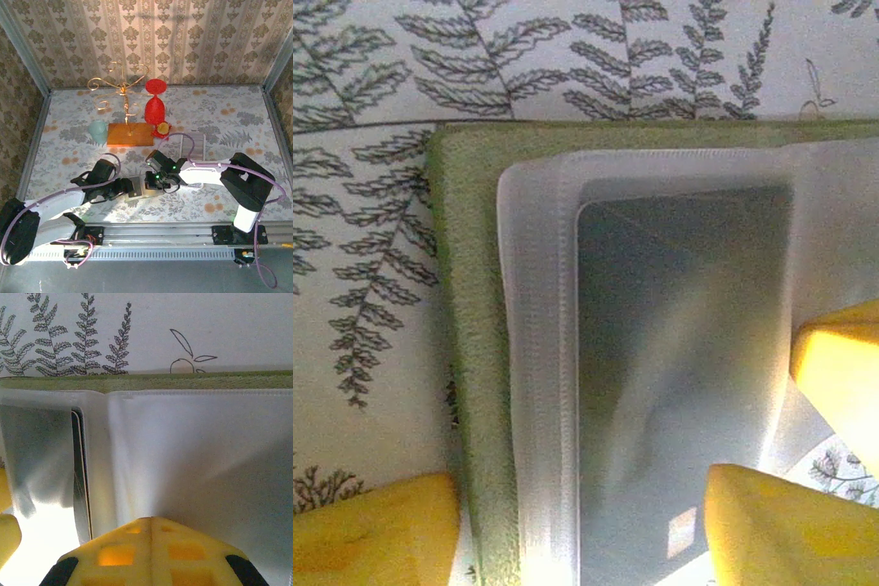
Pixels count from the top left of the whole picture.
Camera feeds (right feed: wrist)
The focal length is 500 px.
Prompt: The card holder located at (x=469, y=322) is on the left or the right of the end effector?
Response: left

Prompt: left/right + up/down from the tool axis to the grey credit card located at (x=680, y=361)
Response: 2.3 cm to the right, then 1.3 cm up

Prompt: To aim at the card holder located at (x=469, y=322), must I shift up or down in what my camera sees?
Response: up

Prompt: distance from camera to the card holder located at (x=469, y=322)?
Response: 8.2 cm

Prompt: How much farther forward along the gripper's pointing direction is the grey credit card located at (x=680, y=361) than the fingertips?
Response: 2.6 cm

